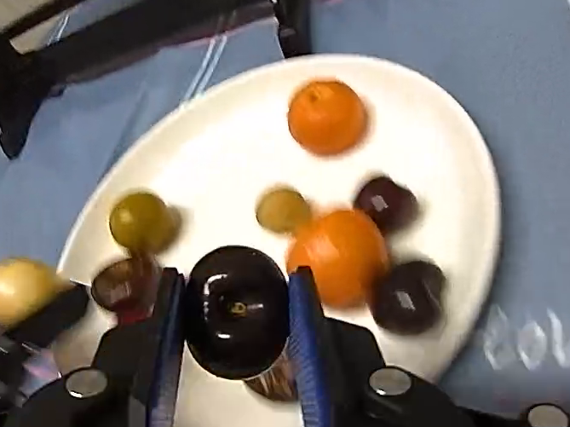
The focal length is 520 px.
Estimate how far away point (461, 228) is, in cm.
22.1
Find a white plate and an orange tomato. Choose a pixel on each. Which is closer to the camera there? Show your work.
White plate: pixel (211, 158), depth ≈ 35.2 cm
Orange tomato: pixel (339, 246), depth ≈ 21.5 cm
Comparison: 21.5 < 35.2
Closer to the camera: orange tomato
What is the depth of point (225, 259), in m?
0.122
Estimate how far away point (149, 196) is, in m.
0.313
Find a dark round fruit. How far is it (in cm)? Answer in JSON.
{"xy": [235, 288], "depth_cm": 11.6}
